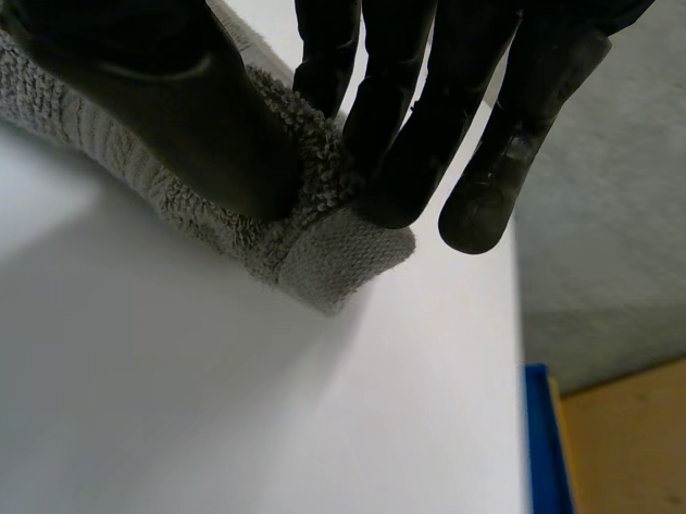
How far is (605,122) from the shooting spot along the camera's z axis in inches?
23.30

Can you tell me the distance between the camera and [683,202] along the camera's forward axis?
2.049ft

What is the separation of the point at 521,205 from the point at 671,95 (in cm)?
23.4

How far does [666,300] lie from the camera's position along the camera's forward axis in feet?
2.376

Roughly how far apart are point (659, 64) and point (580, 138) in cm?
12.0

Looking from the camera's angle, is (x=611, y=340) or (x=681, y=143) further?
(x=611, y=340)

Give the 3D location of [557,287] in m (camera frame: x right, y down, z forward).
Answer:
(0.385, 0.055, 0.772)

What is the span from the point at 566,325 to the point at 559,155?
34.8cm

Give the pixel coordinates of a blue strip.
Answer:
[541, 442]

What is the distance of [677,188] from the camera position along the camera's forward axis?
0.615 metres

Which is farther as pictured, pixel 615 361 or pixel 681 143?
pixel 615 361

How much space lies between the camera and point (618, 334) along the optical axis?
79.3cm

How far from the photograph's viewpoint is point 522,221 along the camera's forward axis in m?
0.714

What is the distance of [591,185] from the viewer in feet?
2.126

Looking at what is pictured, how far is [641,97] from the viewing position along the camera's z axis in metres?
0.562

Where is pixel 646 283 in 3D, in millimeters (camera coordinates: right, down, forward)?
(507, 44, 716)
